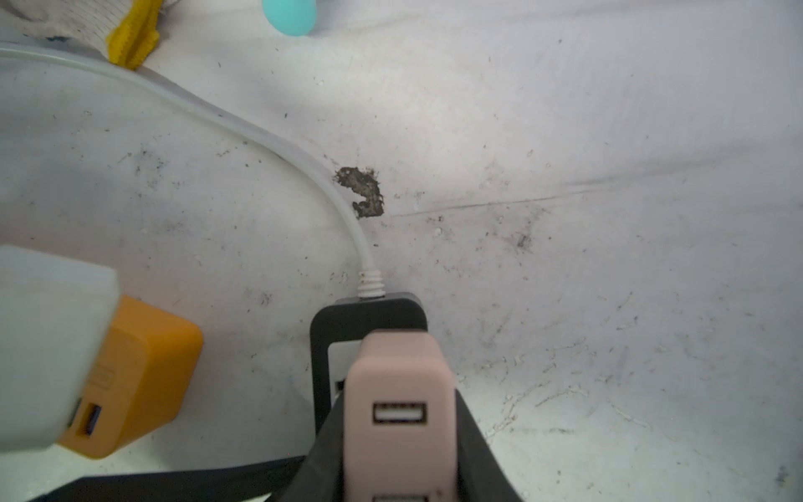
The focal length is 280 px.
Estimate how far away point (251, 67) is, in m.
0.163
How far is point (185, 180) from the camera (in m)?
0.157
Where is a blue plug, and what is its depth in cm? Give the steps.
Location: (285, 18)
Endpoints: (267, 17), (316, 17)
Size in the image = 316 - 267 = 49 px
True size ≈ 2.4 cm
Depth = focal length * true size / size in the image = 280 * 2.4 / 49 = 13.7 cm
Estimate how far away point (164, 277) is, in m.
0.152
